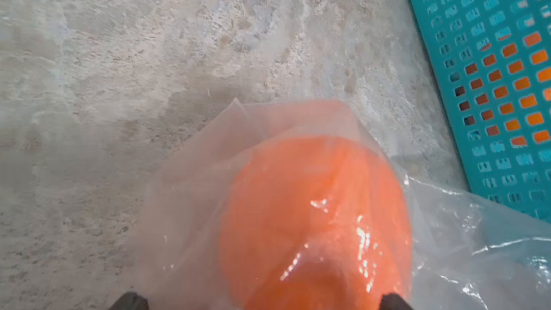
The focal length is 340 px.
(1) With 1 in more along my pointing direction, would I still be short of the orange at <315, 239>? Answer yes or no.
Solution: No
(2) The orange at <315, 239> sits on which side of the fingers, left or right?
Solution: Right
